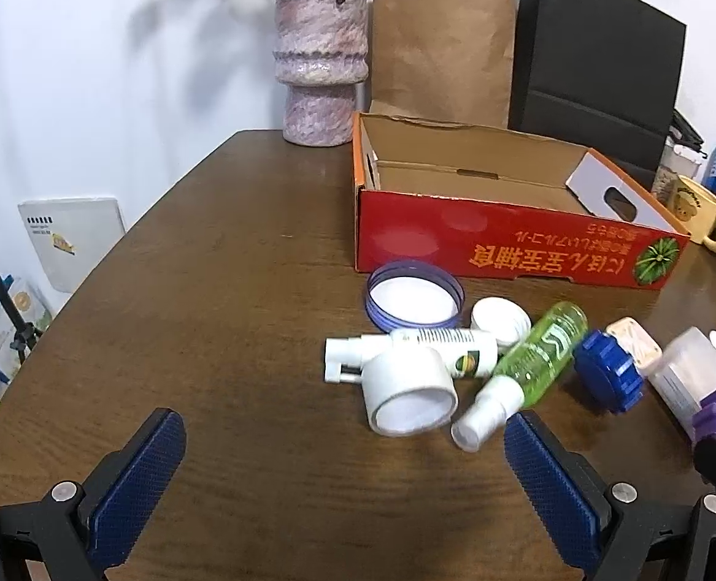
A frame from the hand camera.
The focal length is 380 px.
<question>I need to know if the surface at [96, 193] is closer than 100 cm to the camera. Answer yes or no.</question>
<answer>Yes</answer>
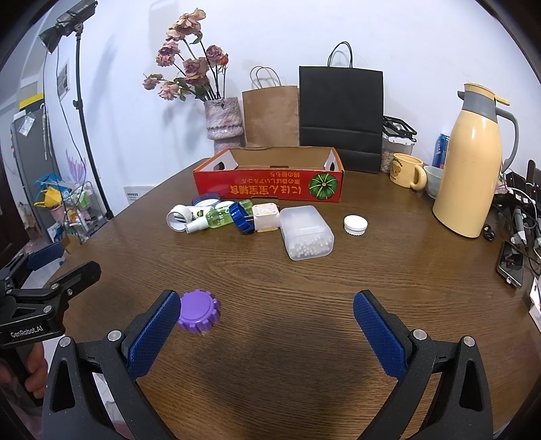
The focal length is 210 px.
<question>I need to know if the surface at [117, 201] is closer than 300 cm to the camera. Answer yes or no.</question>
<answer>Yes</answer>
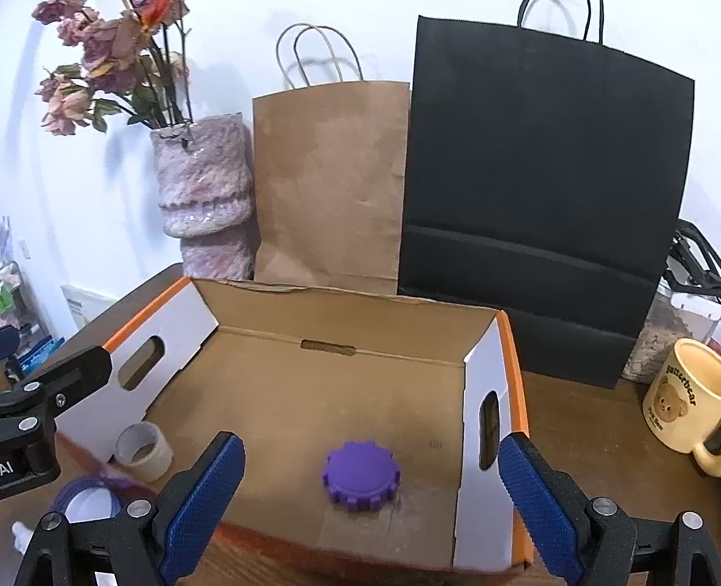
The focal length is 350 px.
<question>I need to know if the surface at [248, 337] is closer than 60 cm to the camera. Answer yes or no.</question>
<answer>Yes</answer>
